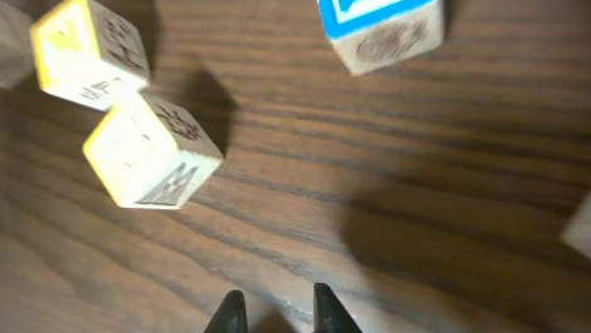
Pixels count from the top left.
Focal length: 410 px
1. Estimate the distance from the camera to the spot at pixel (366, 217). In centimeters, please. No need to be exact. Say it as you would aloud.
thirteen centimetres
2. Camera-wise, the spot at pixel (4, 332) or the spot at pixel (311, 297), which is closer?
the spot at pixel (311, 297)
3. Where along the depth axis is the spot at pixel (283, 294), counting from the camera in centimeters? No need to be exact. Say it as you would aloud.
fourteen centimetres
